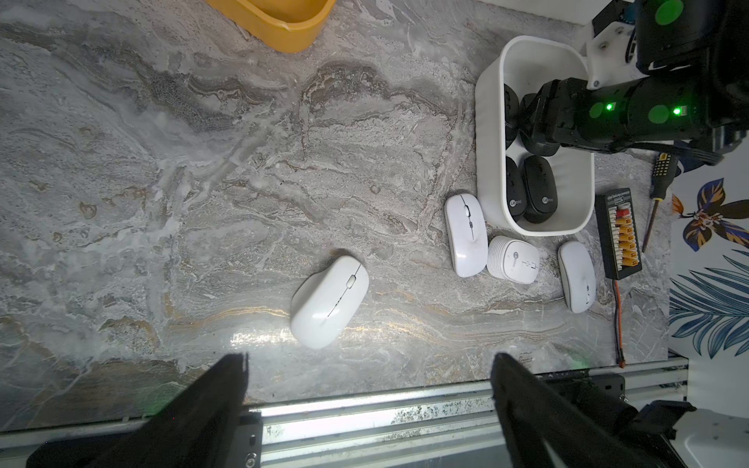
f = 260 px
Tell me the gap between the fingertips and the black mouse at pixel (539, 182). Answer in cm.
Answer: 41.1 centimetres
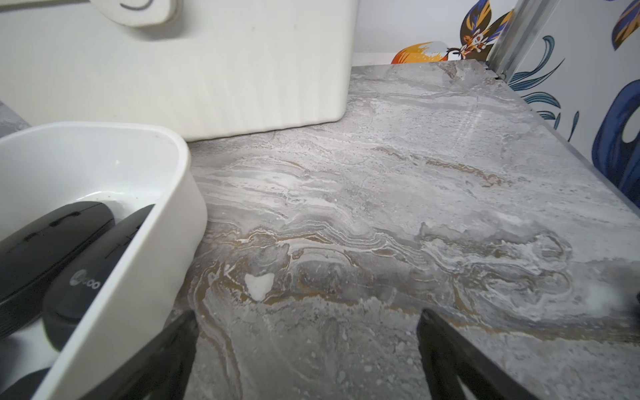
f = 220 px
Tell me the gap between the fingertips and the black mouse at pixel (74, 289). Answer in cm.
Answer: 13.2 centimetres
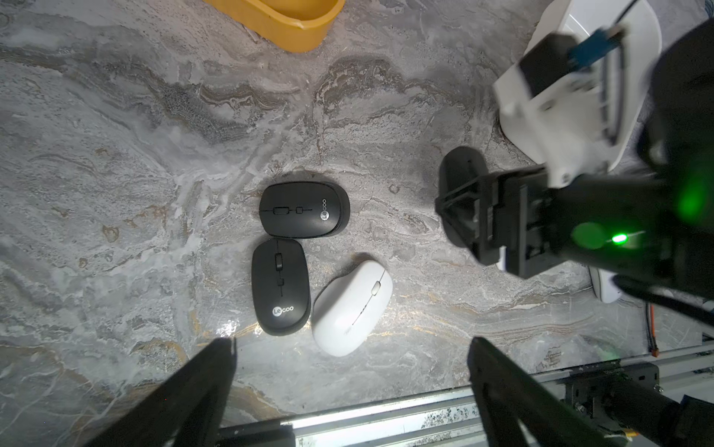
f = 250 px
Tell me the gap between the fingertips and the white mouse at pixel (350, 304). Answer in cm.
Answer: 18.0 centimetres
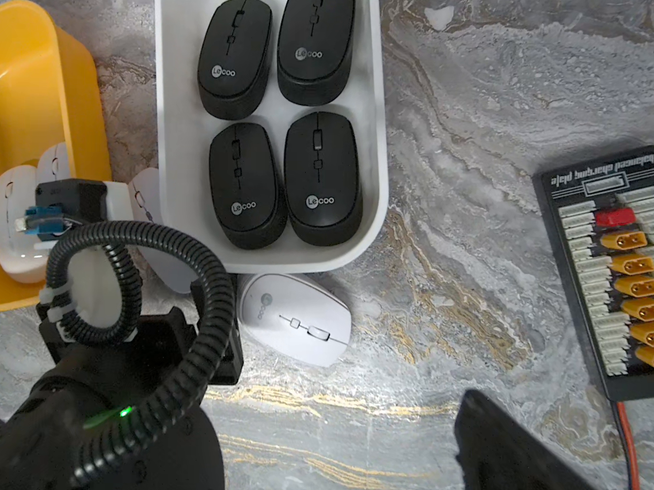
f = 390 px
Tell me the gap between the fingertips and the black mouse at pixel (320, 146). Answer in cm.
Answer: 21.9 centimetres
